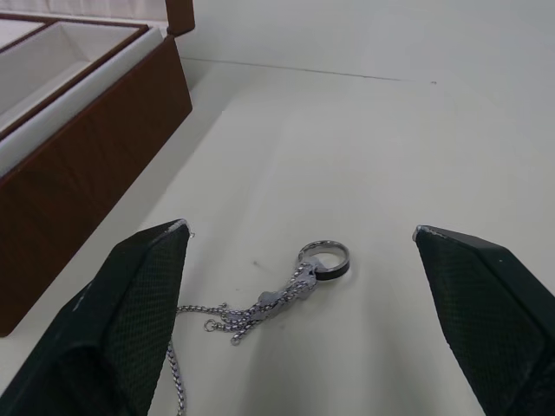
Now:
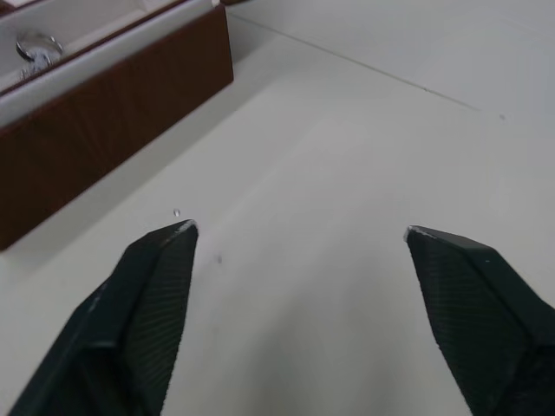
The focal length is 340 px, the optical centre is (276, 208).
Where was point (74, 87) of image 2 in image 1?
[55, 130]
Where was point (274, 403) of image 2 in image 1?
[374, 367]
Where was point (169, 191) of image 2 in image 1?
[174, 218]
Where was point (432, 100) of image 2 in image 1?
[375, 82]
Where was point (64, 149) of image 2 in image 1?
[56, 199]
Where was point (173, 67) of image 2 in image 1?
[141, 99]
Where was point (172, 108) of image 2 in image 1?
[147, 142]
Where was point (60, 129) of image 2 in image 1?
[49, 178]
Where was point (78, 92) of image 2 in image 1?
[62, 135]
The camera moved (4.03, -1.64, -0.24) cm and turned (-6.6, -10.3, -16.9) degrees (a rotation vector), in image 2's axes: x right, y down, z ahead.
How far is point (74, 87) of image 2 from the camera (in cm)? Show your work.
Match in image 1: (55, 130)
Lens distortion: small
Without the rotation = (55, 130) rotated by (6.6, 10.3, 16.9) degrees = (161, 46)
Disparity in x = 161 - 74 = 87 px
Pixels from centre = 161 - 276 = -115 px
Depth = (focal length · move right - pixels from centre · move ahead) / disparity = (340 · 4.03 - (-115) · (-0.24)) / 87 = (1370.2 - 27.6) / 87 = 1342.6 / 87 = 15.4 cm
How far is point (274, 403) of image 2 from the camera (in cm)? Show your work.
Match in image 1: (374, 367)
Lens distortion: small
Without the rotation = (374, 367) rotated by (6.6, 10.3, 16.9) degrees = (390, 360)
Disparity in x = 390 - 274 = 116 px
Pixels from centre = 390 - 276 = 114 px
Depth = (focal length · move right - pixels from centre · move ahead) / disparity = (340 · 4.03 - 114 · (-0.24)) / 116 = (1370.2 - (-27.36)) / 116 = 1397.56 / 116 = 12.0 cm
